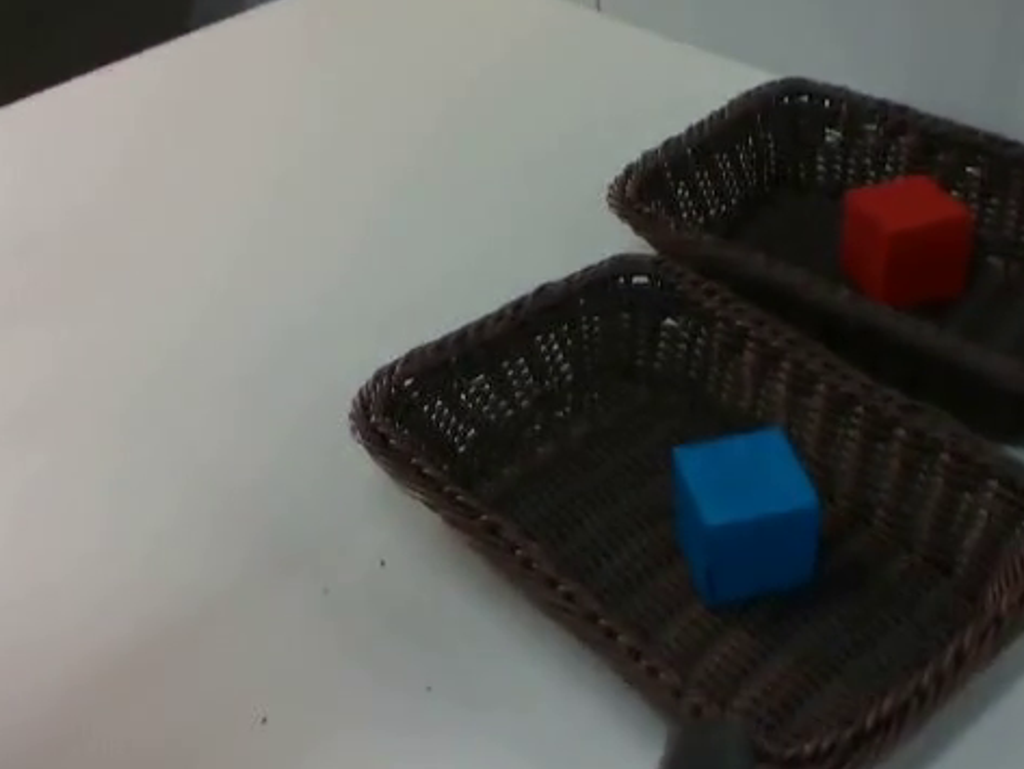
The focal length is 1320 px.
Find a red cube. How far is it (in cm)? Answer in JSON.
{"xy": [906, 241], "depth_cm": 67.9}
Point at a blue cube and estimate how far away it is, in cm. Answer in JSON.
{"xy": [745, 516], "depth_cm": 52.6}
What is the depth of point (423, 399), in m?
0.605
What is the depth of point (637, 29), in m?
1.027
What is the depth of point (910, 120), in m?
0.764
